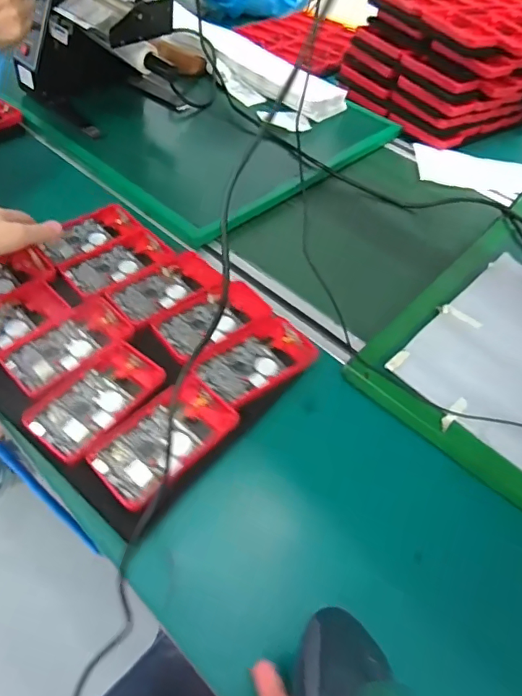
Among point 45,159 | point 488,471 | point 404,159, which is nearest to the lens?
point 488,471

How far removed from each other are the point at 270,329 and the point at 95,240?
23.9 cm

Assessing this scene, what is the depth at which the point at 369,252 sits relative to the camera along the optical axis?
66.9 centimetres

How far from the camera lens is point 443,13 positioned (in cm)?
83.1

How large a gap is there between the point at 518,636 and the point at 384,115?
0.839 metres

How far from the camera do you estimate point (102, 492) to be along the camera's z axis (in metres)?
0.362

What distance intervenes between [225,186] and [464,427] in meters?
0.573

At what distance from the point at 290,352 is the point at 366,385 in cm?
8.0

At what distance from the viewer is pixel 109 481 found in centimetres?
36.2

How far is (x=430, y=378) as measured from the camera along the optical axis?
488 millimetres

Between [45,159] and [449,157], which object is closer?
[45,159]

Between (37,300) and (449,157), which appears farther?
(449,157)

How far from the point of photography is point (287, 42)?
1064 millimetres

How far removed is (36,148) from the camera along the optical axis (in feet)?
2.311

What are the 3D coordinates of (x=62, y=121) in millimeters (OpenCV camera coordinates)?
(-369, -417, 823)

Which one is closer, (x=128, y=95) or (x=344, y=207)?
(x=344, y=207)

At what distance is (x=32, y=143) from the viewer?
0.704m

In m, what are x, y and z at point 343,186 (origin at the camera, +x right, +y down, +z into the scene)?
(0.118, -0.243, 0.735)

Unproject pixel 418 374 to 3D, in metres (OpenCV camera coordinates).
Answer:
(0.152, 0.027, 0.492)

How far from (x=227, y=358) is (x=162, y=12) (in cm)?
53.2

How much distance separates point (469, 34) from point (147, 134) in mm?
558

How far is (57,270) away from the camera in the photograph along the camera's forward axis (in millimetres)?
494

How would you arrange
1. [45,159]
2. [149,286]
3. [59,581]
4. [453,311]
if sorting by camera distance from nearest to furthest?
[149,286] → [453,311] → [45,159] → [59,581]
